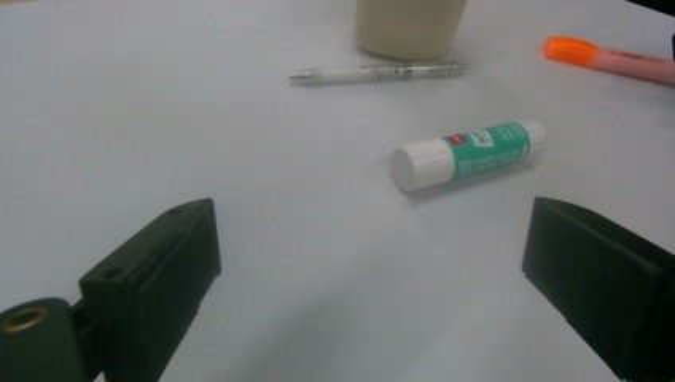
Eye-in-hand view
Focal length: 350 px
Kindly provide the distance between the cup at 406,27 and the glue stick at 436,161. I need it in cm. Round it.
Answer:
14
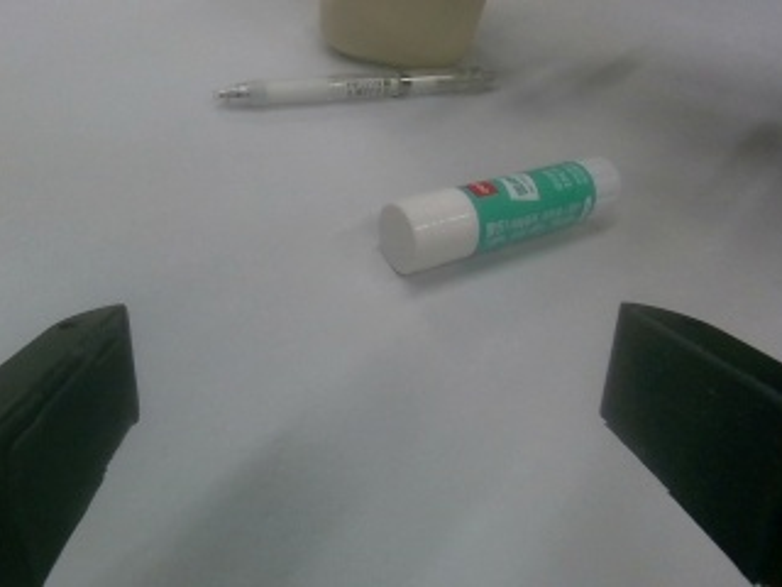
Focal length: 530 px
Kindly provide the distance between the white pen at 355,86 and the glue stick at 445,226. I need it in cm. Round it.
Answer:
11
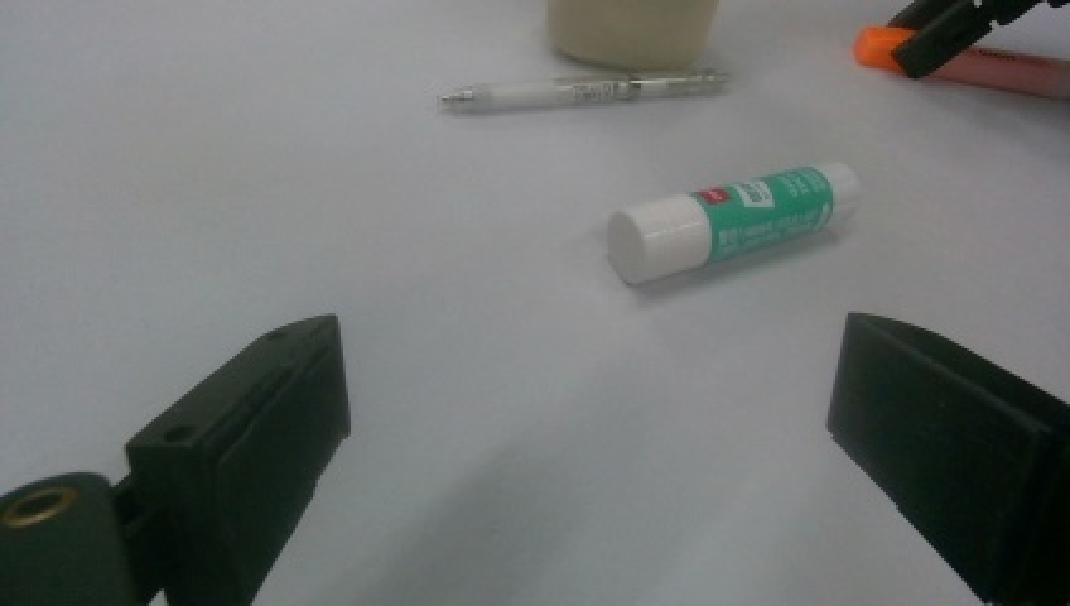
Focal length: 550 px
Kindly provide the distance between the white pen at 614,87 and the glue stick at 682,233. I need it in cm. Round it.
Answer:
11
